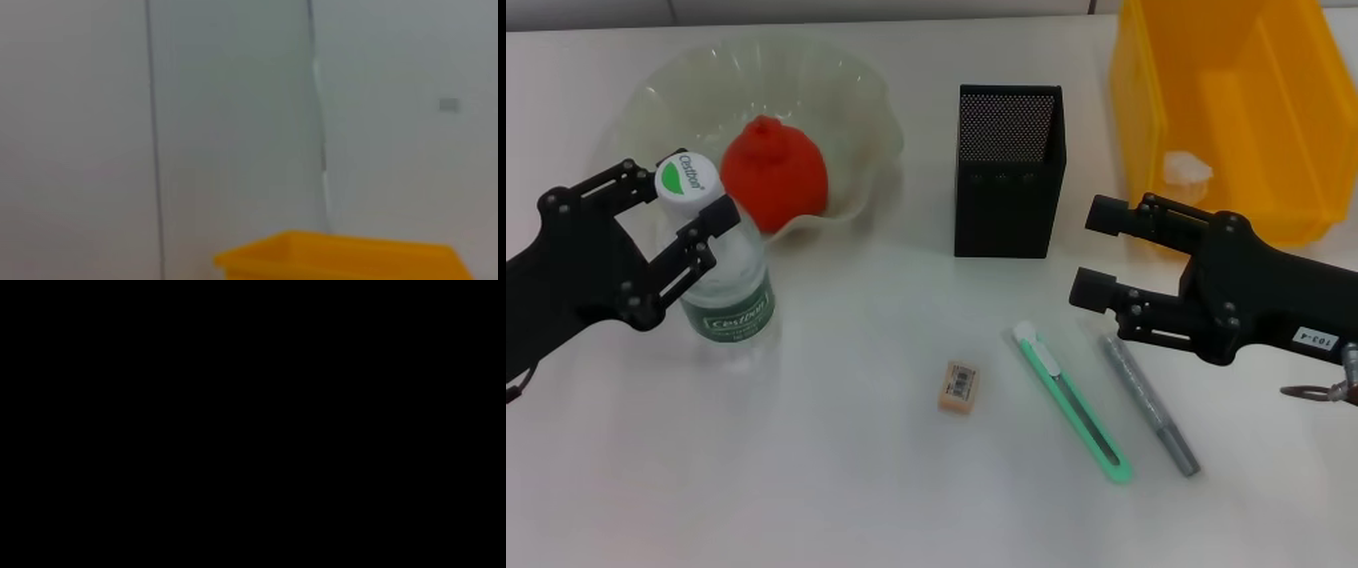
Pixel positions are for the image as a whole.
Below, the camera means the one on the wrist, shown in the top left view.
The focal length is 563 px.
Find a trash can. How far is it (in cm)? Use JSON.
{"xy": [341, 261], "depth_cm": 59.4}
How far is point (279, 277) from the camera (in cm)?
50.3
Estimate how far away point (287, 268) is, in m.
0.498
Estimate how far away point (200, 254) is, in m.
0.651
